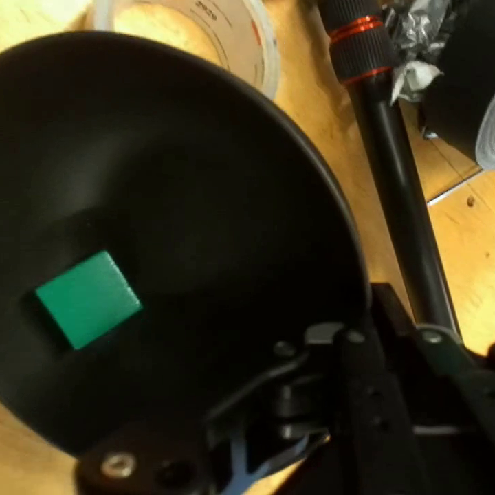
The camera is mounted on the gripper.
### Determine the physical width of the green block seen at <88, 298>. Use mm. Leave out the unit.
32

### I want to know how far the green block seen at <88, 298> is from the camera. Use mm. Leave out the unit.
212

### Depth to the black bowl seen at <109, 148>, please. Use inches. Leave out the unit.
7.6

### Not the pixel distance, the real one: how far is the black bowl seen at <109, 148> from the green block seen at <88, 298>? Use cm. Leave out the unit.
6.3

